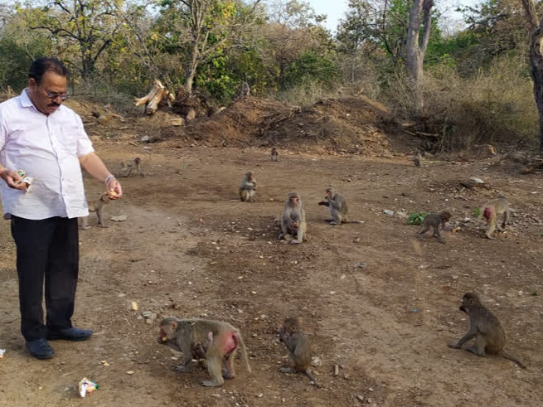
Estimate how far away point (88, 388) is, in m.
4.336
